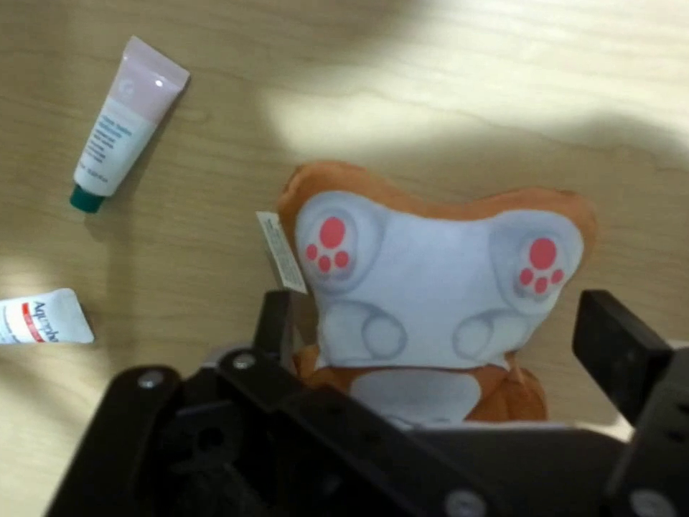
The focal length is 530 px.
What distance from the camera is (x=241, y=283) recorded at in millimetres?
230

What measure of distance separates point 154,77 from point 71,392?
0.531 feet

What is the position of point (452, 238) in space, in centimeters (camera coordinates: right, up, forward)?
(3.4, 0.6, 16.4)

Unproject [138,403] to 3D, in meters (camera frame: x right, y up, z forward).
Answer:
(-0.039, -0.027, 0.099)

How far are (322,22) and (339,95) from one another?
0.026m

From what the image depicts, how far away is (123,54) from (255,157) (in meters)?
0.061

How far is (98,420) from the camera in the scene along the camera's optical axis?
95 millimetres

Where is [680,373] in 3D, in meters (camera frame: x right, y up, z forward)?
(0.071, -0.024, 0.113)

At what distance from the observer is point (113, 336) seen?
0.246 metres

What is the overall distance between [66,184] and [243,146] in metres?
0.079

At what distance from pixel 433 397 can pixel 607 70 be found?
13.0 cm

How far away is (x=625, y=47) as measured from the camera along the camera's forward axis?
18.4 centimetres

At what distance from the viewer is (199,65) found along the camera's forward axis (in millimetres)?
198

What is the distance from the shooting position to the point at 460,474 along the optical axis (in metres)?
0.075

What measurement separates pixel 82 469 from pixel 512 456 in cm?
7.1

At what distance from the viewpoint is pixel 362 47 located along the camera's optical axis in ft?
0.627

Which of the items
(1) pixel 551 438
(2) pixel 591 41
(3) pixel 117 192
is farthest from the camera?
(3) pixel 117 192

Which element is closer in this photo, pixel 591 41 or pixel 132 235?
pixel 591 41

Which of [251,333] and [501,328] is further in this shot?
[251,333]

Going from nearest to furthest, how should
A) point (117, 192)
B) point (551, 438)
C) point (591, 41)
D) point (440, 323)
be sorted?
point (551, 438)
point (440, 323)
point (591, 41)
point (117, 192)

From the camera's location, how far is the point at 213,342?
24.2 cm

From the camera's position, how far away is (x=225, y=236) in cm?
22.3

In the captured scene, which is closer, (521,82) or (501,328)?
(501,328)
